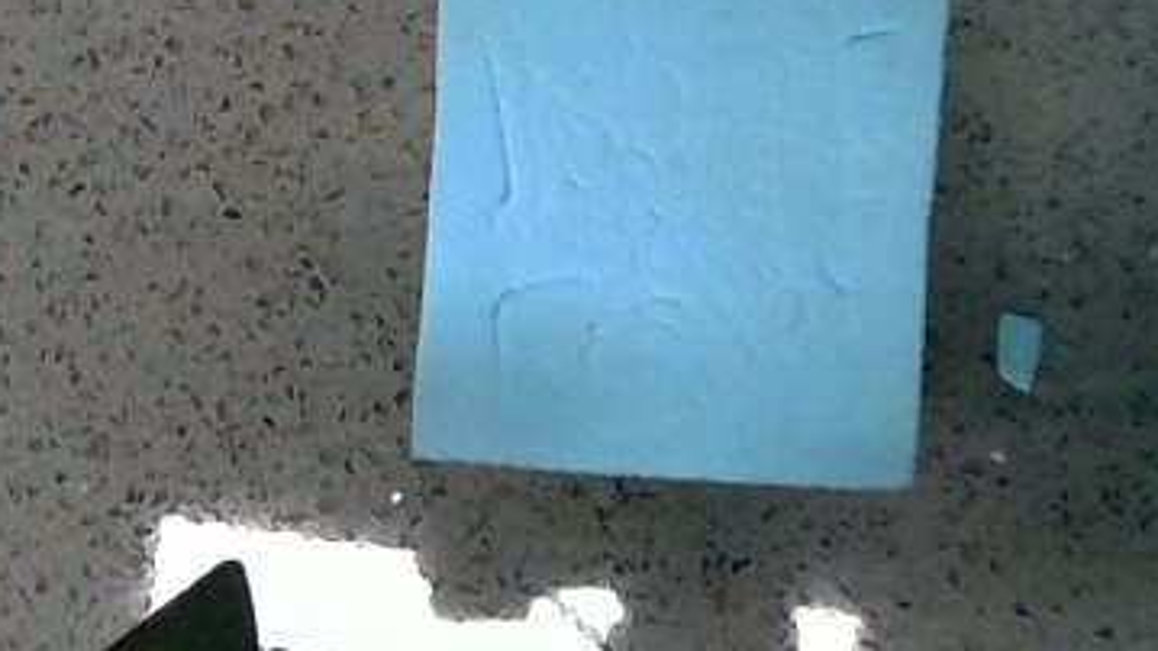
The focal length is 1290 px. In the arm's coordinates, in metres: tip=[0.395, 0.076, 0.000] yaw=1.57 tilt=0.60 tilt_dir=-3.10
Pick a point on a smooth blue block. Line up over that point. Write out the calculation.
Smooth blue block: at (688, 130)
Going straight down, the gripper lands at: (725, 504)
Offset right in the picture ≈ -0.006 m
Offset up in the picture ≈ 0.046 m
Picture right, in the arm's axes = (cos(yaw), sin(yaw)) = (cos(1.57), sin(1.57)) = (0.001, 1.000)
Picture up, in the arm's axes = (-sin(yaw), cos(yaw)) = (-1.000, 0.001)
Move = offset right × picture right + offset up × picture up = -0.006 × (0.001, 1.000) + 0.046 × (-1.000, 0.001) = (-0.046, -0.006) m
Target = tip + move = (0.395, 0.076) + (-0.046, -0.006) = (0.349, 0.070) m
Distance to move = √((-0.046)² + (-0.006)²) = 0.046 m
Lined up to begin with (within 0.02 m)? 0.046 ≥ 0.02, so no
